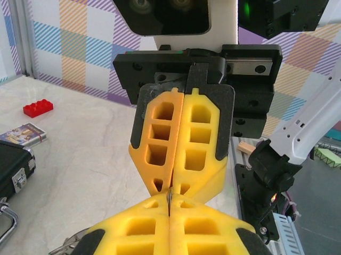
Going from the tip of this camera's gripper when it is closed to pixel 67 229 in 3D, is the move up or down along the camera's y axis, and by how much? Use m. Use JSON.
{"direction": "down", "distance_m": 0.132}

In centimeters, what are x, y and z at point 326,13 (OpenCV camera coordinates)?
(15.4, -11.1, 20.0)

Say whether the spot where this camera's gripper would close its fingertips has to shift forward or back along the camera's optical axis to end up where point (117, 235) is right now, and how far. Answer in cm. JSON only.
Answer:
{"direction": "back", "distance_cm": 3.2}

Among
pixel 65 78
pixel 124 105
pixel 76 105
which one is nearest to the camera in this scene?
pixel 76 105

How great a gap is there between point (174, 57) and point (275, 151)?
1.199ft

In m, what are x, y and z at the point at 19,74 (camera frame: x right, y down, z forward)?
(-0.519, -0.188, 0.725)

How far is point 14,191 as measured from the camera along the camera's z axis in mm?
346

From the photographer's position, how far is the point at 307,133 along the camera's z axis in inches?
14.68

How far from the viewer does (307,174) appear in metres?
0.622

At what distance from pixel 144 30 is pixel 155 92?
0.104 feet

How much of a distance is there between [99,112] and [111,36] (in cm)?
24.6

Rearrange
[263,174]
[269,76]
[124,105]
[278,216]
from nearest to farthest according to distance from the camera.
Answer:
1. [269,76]
2. [263,174]
3. [278,216]
4. [124,105]

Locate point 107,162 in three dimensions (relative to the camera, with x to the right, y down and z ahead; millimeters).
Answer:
(-137, 78, 477)

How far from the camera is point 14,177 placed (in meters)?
0.338

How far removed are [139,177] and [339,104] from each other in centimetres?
39.8

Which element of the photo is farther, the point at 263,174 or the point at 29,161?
the point at 263,174

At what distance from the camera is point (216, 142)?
0.101m

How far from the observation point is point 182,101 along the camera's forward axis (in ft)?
0.358

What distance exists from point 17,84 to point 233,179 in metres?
0.693

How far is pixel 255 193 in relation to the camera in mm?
453

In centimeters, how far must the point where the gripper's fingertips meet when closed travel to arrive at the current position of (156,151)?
2.8

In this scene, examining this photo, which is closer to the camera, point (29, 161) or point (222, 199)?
point (29, 161)

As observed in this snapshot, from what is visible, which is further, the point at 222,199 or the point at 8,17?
the point at 8,17

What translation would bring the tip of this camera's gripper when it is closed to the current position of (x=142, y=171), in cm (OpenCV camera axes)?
(-1.3, -1.4, 1.0)

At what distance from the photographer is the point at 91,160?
1.538 feet

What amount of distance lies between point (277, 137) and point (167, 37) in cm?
36.7

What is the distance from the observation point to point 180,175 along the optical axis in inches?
3.89
